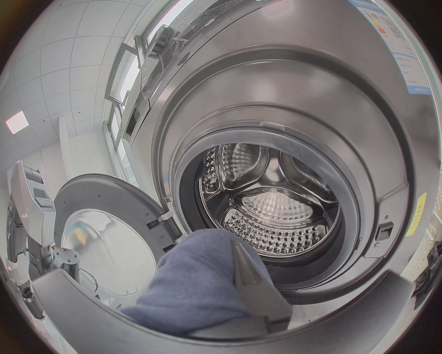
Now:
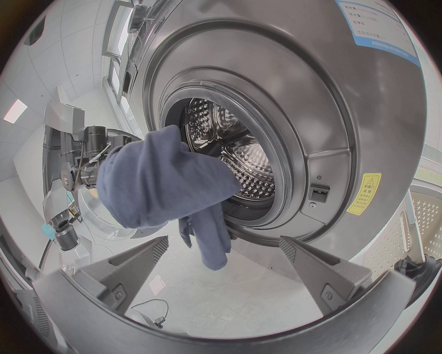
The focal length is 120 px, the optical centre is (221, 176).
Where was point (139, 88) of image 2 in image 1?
[150, 128]
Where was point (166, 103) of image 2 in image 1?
[190, 149]
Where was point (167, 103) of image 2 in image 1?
[193, 150]
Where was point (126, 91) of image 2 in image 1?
[129, 133]
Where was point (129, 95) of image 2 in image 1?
[134, 137]
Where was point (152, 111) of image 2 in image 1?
[162, 159]
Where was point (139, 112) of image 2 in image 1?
[143, 158]
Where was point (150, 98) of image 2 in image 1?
[163, 143]
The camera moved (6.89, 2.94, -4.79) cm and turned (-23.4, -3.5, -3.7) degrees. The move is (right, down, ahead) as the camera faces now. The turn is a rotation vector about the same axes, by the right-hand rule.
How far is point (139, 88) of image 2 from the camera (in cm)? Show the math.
In image 1: (150, 128)
Lens distortion: too large to triangulate
Estimated depth ≈ 20.1 cm
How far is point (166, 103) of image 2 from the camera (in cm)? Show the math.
In image 1: (190, 149)
Lens distortion: too large to triangulate
Estimated depth ≈ 18.3 cm
